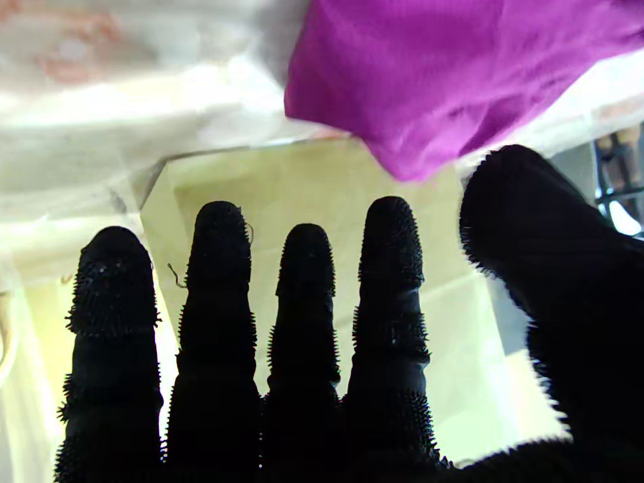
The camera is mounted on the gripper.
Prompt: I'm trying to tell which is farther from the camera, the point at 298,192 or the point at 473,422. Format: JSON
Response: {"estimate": "point at 473,422"}

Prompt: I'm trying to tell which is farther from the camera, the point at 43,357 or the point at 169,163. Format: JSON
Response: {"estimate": "point at 43,357"}

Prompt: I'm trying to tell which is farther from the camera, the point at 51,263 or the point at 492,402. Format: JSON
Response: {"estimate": "point at 51,263"}

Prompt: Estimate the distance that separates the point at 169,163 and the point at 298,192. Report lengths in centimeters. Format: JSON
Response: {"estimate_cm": 7.0}

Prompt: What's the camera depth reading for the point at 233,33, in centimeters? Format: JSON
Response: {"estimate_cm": 10.1}

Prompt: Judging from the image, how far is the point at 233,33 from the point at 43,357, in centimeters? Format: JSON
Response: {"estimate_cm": 53.9}

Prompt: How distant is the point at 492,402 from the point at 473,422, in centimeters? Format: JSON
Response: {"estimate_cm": 2.4}

